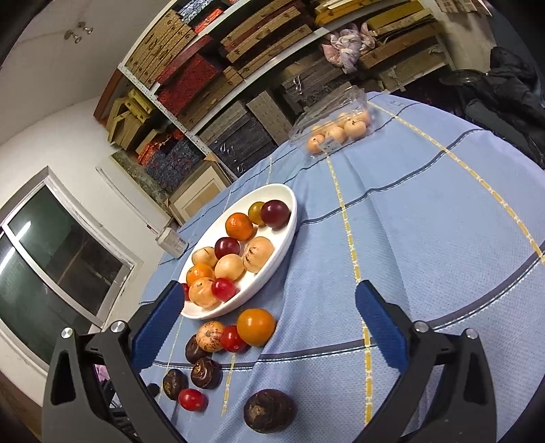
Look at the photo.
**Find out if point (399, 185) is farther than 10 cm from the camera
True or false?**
True

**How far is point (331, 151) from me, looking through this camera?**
36.9 cm

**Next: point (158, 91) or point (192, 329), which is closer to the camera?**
Point (192, 329)

